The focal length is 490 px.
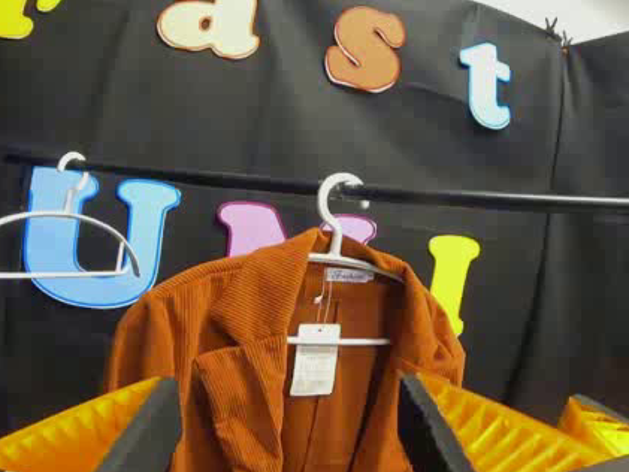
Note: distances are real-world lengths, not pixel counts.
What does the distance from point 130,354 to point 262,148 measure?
699 millimetres

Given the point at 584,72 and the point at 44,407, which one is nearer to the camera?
the point at 44,407

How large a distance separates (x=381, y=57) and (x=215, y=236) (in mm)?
635

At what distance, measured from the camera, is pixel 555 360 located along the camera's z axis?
1.096 meters

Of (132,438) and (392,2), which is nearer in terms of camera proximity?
(132,438)

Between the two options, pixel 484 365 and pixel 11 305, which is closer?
pixel 11 305

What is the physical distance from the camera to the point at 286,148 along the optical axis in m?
1.016

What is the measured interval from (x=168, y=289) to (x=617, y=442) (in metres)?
0.375

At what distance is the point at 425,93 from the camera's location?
1116mm

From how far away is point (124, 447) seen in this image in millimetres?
111

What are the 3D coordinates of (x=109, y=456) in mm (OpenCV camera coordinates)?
(-51, 68, 105)

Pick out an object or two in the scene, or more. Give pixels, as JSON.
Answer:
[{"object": "rust corduroy jacket", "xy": [283, 429]}]

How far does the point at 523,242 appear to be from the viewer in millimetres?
1161

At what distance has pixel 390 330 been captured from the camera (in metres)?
0.513

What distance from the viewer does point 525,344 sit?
117.7 cm

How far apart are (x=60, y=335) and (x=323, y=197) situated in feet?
2.342

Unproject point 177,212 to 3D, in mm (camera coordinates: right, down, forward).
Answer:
(-277, -48, 935)

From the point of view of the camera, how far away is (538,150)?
1.152m
